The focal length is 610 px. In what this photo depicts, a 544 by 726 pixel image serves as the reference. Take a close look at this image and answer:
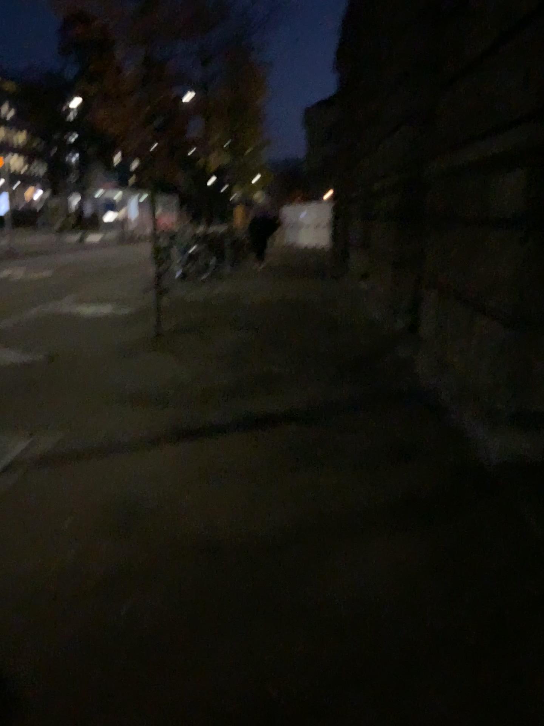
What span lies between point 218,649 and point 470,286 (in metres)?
2.82

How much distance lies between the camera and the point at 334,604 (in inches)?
83.7

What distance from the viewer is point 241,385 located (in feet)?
15.8

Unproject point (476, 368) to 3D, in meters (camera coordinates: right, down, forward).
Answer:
(1.25, 0.08, 3.71)

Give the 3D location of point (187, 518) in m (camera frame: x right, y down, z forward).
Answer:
(-0.37, 0.73, 2.70)

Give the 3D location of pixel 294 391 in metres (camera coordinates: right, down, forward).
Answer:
(0.18, 0.28, 4.67)

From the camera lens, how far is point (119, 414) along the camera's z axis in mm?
4133

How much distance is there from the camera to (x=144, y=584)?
2217mm

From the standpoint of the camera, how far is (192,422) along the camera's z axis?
3.97 meters

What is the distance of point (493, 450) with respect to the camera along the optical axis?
11.2 feet

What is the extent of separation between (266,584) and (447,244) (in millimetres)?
3140

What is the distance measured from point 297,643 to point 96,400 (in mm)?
2933

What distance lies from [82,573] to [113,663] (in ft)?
1.74

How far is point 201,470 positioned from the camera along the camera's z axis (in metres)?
3.22

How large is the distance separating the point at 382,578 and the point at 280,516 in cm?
60

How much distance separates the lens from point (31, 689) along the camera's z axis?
1.72 meters

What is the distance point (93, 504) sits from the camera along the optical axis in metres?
2.83
